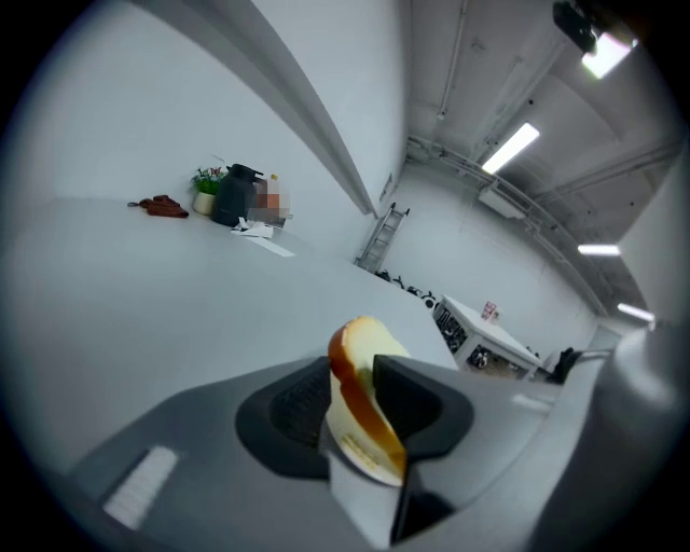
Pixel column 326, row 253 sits 0.752 m from the camera.
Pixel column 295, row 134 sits 0.741 m from the camera.
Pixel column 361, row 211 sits 2.550 m from the camera.
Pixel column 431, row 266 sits 3.227 m from the camera.
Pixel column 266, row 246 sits 0.467 m from the camera.
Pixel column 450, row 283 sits 3.168 m from the camera.
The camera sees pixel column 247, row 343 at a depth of 0.143 m.
